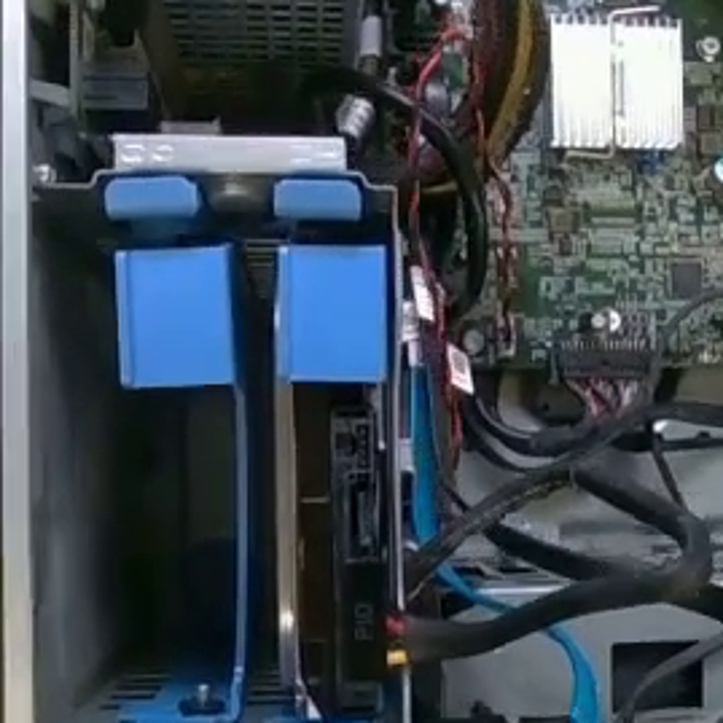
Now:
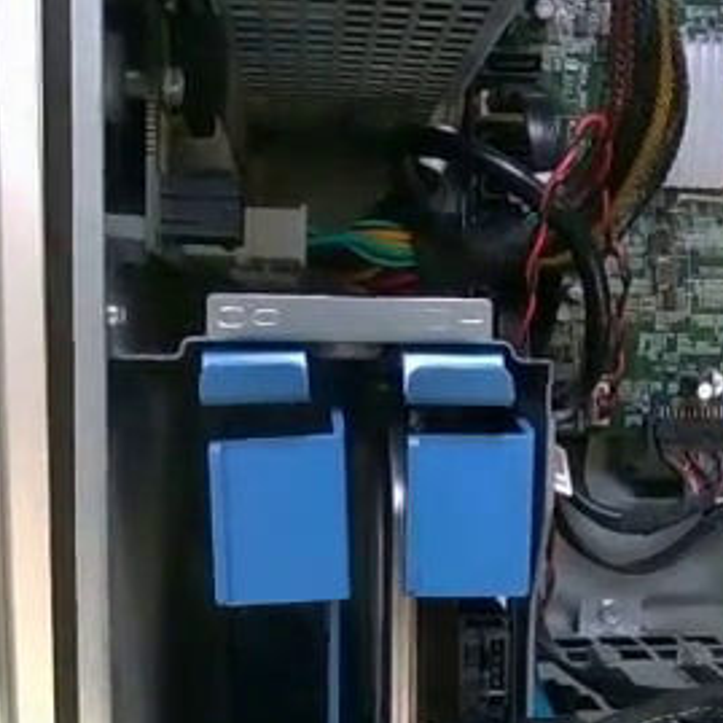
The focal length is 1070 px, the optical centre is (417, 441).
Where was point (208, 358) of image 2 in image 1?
[113, 182]
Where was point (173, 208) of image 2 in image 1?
[94, 86]
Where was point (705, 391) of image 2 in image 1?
[600, 322]
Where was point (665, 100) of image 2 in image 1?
[525, 42]
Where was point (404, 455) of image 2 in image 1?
[279, 269]
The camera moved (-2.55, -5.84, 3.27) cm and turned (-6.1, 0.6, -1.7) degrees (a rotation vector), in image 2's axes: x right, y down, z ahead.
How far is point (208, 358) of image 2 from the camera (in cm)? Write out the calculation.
Match in image 1: (113, 182)
Lens distortion: small
Corrected for the turn = (113, 182) rotated by (6.1, -0.6, 1.7) degrees = (100, 47)
Parallax in y = 47 - 358 = -311 px
Pixels from centre = 47 - 441 = -394 px
Depth = (focal length * move down - pixels from centre * move ahead) / parallax = (1070 * (-5.84) - (-394) * 3.27) / (-311) = (-6248.8 - (-1288.38)) / (-311) = -4960.42 / (-311) = 15.9 cm
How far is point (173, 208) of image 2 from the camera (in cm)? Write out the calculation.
Match in image 1: (94, 86)
Lens distortion: small
Corrected for the turn = (94, 86) rotated by (6.1, -0.6, 1.7) degrees = (80, -57)
Parallax in y = -57 - 208 = -265 px
Pixels from centre = -57 - 441 = -498 px
Depth = (focal length * move down - pixels from centre * move ahead) / parallax = (1070 * (-5.84) - (-498) * 3.27) / (-265) = (-6248.8 - (-1628.46)) / (-265) = -4620.34 / (-265) = 17.4 cm
